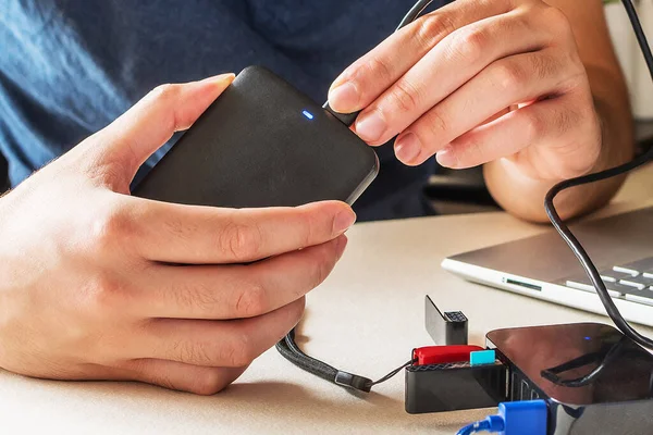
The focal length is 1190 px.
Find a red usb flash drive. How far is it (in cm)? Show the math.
Location: (443, 353)
Edge pixels: (413, 357), (483, 349)
Size in the image = √((483 - 413)² + (357 - 349)²) = 70 px
Physical size ≈ 3.4 cm
Depth = focal length × physical size / size in the image = 1190 × 3.4 / 70 = 57.8 cm
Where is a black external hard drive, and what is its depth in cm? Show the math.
Location: (262, 151)
Edge pixels: (143, 179), (367, 145)
Size in the image = √((367 - 143)² + (179 - 145)²) = 227 px
Physical size ≈ 11.6 cm
Depth = focal length × physical size / size in the image = 1190 × 11.6 / 227 = 60.8 cm
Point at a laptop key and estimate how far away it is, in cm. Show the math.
Location: (590, 288)
Edge pixels: (567, 283), (620, 295)
Size in the image = √((620 - 567)² + (295 - 283)²) = 54 px
Physical size ≈ 3.2 cm
Depth = focal length × physical size / size in the image = 1190 × 3.2 / 54 = 70.5 cm
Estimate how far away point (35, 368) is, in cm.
60.8
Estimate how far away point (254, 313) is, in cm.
57.8
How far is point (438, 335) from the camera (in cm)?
64.4
